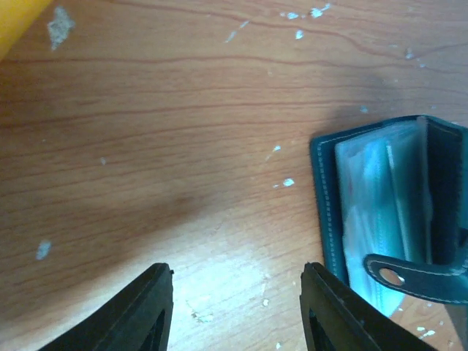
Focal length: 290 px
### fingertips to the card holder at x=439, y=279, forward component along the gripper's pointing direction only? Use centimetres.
1.1 centimetres ahead.

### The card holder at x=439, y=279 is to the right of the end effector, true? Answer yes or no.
yes

